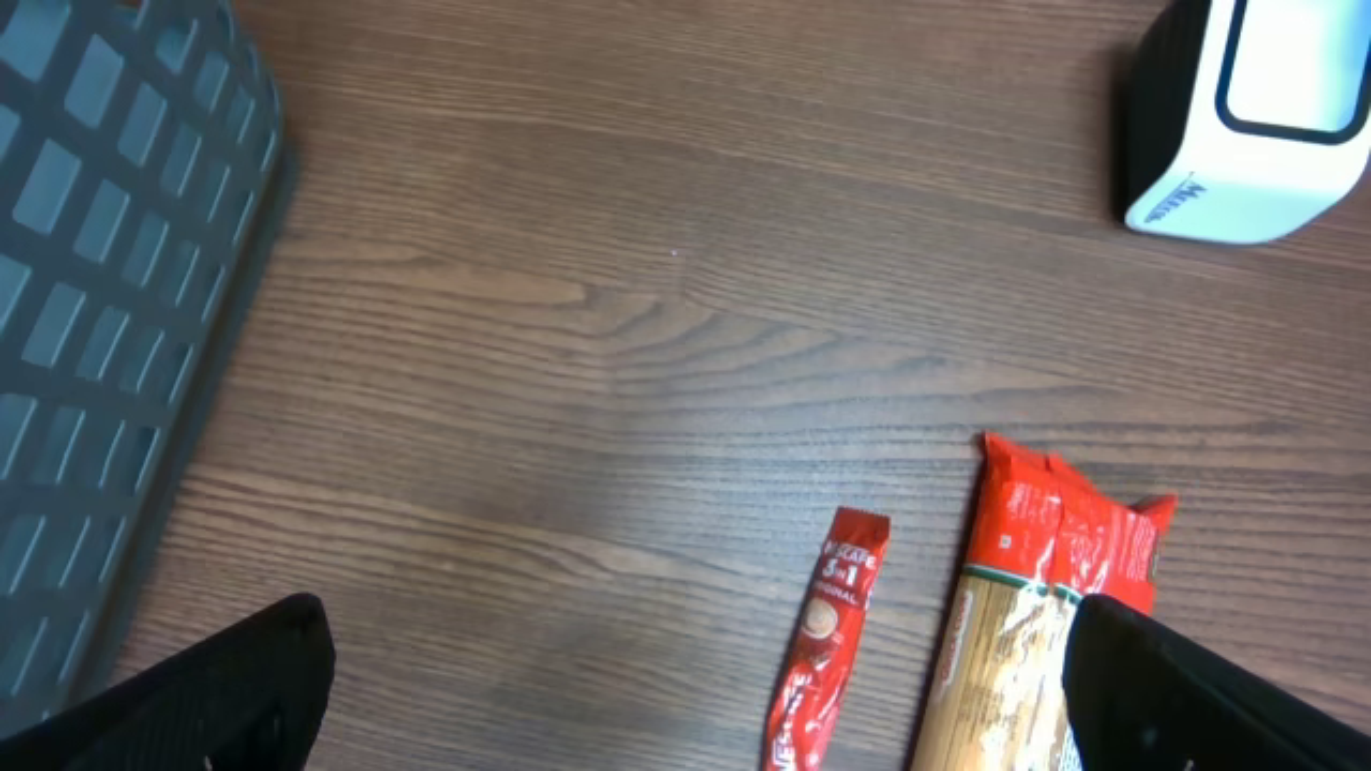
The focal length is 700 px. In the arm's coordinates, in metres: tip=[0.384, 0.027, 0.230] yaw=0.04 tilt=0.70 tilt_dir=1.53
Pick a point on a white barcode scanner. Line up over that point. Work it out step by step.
White barcode scanner: pixel (1249, 99)
Where the gripper would land: (652, 583)
Error right in the image ≈ 0.272 m
Error up in the image ≈ 0.219 m
Image right, in the arm's axes = (cos(yaw), sin(yaw)) = (cos(0.04), sin(0.04)) = (0.999, 0.040)
Image up, in the arm's axes = (-sin(yaw), cos(yaw)) = (-0.040, 0.999)
Move = error right × image right + error up × image up = 0.272 × (0.999, 0.040) + 0.219 × (-0.040, 0.999) = (0.263, 0.230) m
Target = tip + move = (0.384, 0.027) + (0.263, 0.230) = (0.647, 0.257) m
Distance to move = √(0.263² + 0.230²) = 0.349 m
Lined up before the move (within 0.02 m)? 0.349 ≥ 0.02, so no
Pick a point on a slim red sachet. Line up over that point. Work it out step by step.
Slim red sachet: pixel (802, 718)
Where the gripper would land: (652, 583)
Error right in the image ≈ 0.067 m
Error up in the image ≈ -0.058 m
Image right, in the arm's axes = (cos(yaw), sin(yaw)) = (cos(0.04), sin(0.04)) = (0.999, 0.040)
Image up, in the arm's axes = (-sin(yaw), cos(yaw)) = (-0.040, 0.999)
Move = error right × image right + error up × image up = 0.067 × (0.999, 0.040) + (-0.058) × (-0.040, 0.999) = (0.069, -0.055) m
Target = tip + move = (0.384, 0.027) + (0.069, -0.055) = (0.453, -0.028) m
Distance to move = √(0.069² + (-0.055)²) = 0.088 m
Lined up before the move (within 0.02 m)? 0.088 ≥ 0.02, so no
